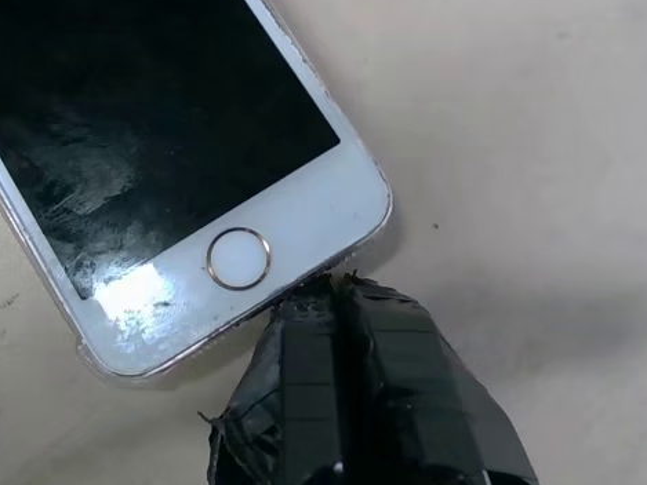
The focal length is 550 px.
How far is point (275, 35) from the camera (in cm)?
9.9
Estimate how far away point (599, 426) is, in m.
0.098
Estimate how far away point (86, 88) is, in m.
0.094
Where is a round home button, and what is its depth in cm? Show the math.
Position in the image: (239, 259)
Edge pixels: (207, 259), (269, 259)
Apparent size = 269 - 207 = 62 px
Physical size ~ 1.0 cm
Depth = focal length * physical size / apparent size = 550 * 1.0 / 62 = 8.9 cm
